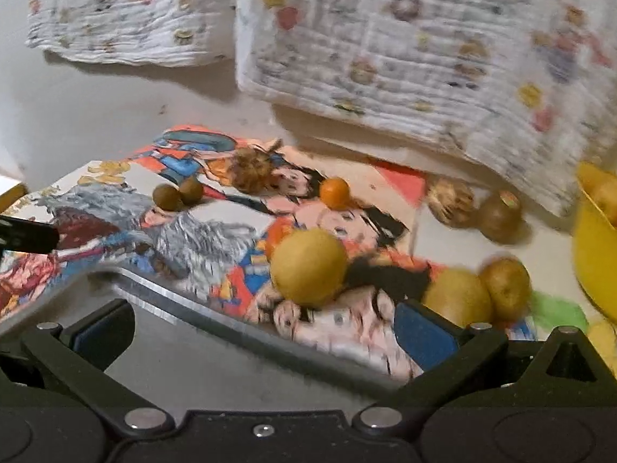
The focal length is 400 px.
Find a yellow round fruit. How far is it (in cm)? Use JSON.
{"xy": [308, 263], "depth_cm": 28.4}
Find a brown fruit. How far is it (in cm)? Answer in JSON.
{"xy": [506, 277], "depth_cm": 26.5}
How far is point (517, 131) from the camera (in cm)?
36.6
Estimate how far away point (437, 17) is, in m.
0.363
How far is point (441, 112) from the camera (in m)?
0.405
